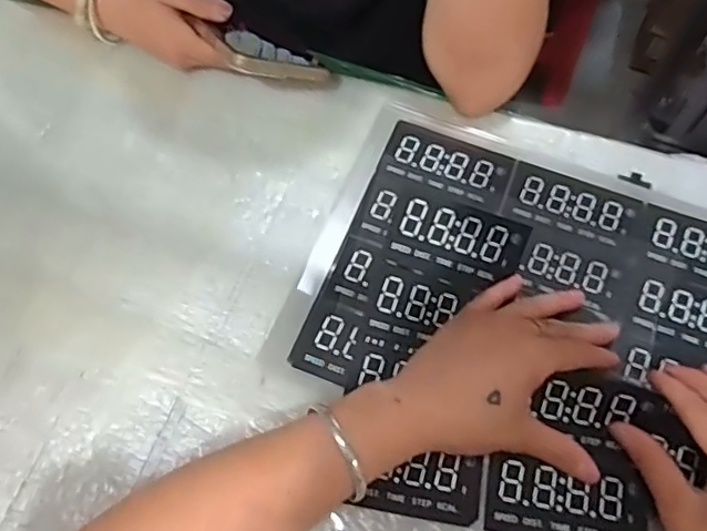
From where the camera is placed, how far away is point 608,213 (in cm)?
45.4

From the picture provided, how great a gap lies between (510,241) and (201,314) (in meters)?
0.212

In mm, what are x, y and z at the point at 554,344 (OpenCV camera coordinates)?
(116, 46, 360)

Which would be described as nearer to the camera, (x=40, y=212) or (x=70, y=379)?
(x=70, y=379)

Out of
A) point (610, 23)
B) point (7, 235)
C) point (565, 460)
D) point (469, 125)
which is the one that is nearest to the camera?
point (565, 460)

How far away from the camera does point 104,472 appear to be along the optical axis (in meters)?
0.357

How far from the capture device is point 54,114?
19.09 inches

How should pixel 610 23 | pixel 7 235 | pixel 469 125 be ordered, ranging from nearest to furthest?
pixel 7 235 < pixel 469 125 < pixel 610 23

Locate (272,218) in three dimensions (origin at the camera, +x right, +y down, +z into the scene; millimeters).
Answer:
(-59, -33, 445)

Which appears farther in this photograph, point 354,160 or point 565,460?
point 354,160

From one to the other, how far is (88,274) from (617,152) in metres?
0.405

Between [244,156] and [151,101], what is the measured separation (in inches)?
3.88

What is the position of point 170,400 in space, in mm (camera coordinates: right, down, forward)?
(-116, 86, 380)

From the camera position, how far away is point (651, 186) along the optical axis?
47.0 cm

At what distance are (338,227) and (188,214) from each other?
0.359ft

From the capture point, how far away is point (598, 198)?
1.508ft

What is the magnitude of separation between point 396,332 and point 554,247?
5.13 inches

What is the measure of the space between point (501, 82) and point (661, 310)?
19.9 cm

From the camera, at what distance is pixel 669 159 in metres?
0.498

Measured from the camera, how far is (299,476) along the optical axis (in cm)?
30.6

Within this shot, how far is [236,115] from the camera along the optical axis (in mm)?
488

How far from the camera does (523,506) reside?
0.359 metres
